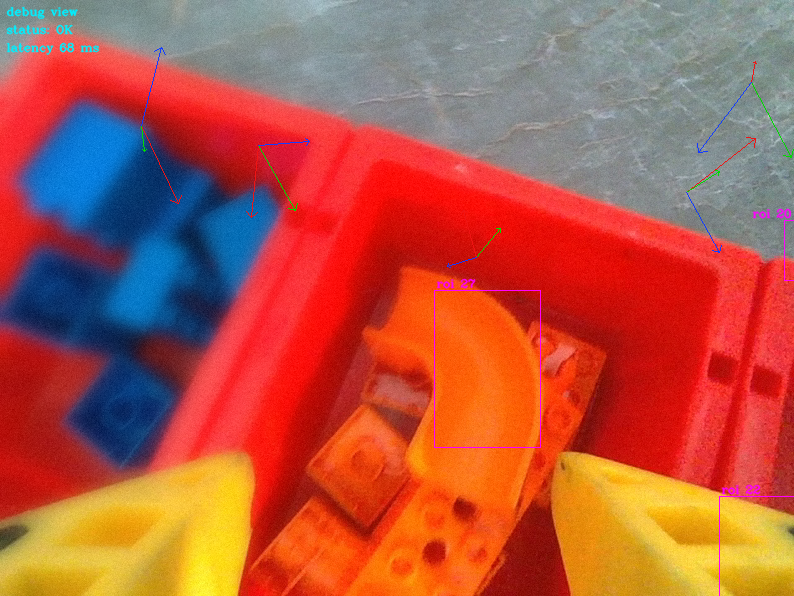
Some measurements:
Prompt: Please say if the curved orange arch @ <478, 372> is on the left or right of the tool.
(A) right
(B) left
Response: (A)

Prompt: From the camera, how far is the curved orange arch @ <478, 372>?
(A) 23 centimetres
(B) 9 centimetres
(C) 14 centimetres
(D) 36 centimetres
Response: (C)

